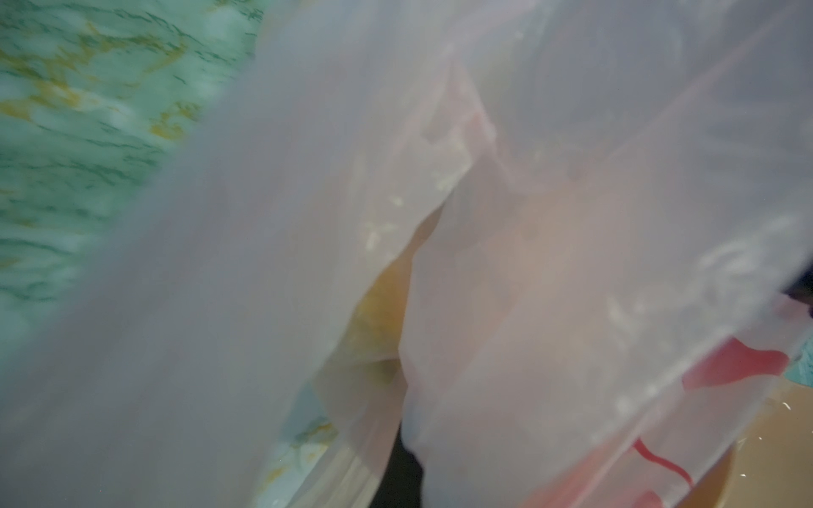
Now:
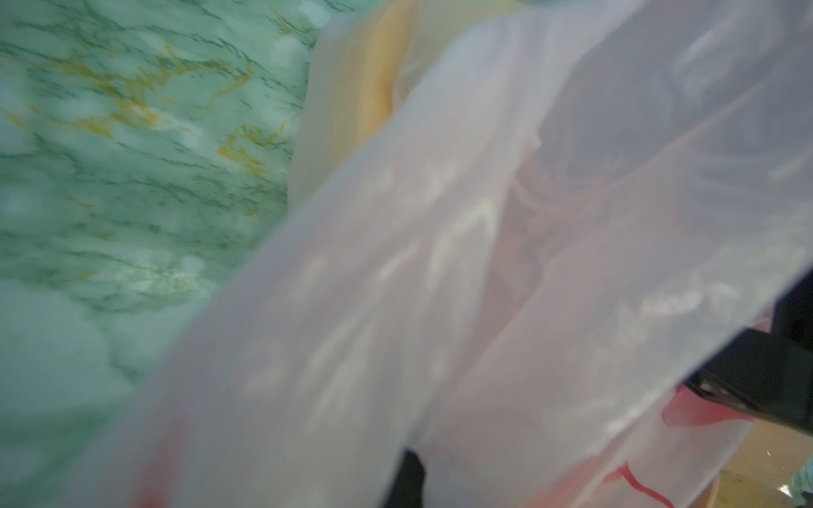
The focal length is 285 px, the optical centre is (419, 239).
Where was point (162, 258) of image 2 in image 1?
[92, 242]
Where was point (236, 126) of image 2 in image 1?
[170, 103]
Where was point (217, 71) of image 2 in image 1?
[145, 47]
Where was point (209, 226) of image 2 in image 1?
[144, 208]
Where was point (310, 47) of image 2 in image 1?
[251, 17]
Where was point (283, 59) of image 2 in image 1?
[221, 31]
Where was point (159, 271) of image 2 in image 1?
[89, 256]
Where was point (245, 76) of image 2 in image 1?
[178, 51]
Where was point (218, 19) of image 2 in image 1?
out of view
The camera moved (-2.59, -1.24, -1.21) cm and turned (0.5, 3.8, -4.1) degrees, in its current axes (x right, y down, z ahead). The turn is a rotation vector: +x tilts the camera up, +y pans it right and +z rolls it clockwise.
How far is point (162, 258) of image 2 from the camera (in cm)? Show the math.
In image 1: (92, 242)
Lens distortion: small
Without the rotation = (92, 242) rotated by (-0.5, -3.8, 4.1) degrees = (45, 219)
Disparity in x = 45 − 162 = -117 px
Pixels from centre = 45 − 419 = -374 px
Depth = (focal length × move right − pixels from centre × move ahead) ÷ disparity = (285 × (-2.59) − (-374) × (-1.21)) ÷ (-117) = (-738.15 − 452.54) ÷ (-117) = -1190.69 ÷ (-117) = 10.2 cm
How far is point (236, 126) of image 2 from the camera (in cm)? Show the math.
In image 1: (170, 103)
Lens distortion: small, but non-square pixels can throw off triangulation
Depth by eye ≈ 11.8 cm
